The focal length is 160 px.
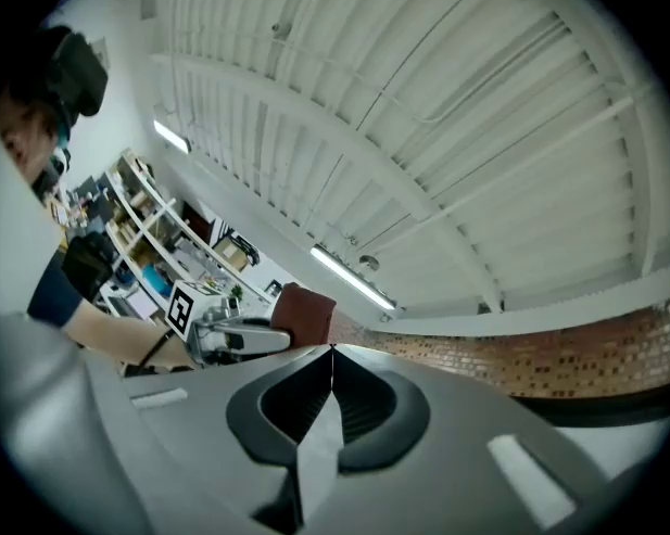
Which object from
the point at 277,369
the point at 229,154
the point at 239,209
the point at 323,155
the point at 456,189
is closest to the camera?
the point at 277,369

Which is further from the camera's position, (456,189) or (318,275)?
(318,275)

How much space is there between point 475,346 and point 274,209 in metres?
2.890

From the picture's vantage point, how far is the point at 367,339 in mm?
2735

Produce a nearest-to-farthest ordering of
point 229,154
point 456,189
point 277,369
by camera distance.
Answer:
point 277,369 < point 456,189 < point 229,154

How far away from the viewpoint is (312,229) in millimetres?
2131

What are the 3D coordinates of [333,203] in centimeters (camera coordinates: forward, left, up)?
(160.8, 1.1, 65.5)

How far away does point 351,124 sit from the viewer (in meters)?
0.901

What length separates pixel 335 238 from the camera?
2031mm

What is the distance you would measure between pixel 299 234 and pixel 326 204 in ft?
2.441

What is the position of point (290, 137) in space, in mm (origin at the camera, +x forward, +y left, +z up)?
(1208, 397, 1164)

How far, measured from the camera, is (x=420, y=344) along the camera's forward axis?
5.900 ft

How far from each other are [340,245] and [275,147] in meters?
1.355

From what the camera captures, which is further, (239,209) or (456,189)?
(239,209)

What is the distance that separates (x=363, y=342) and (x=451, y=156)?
2.826m

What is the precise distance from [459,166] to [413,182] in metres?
0.322

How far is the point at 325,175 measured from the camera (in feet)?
4.557

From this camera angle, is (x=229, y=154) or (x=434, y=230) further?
(x=229, y=154)

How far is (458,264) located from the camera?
3.674 feet

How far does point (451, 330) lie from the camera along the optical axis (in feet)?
5.113

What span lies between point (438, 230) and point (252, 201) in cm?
225.7

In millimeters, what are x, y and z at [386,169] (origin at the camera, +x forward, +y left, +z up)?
(911, -319, 611)

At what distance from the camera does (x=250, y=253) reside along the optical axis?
195.0cm
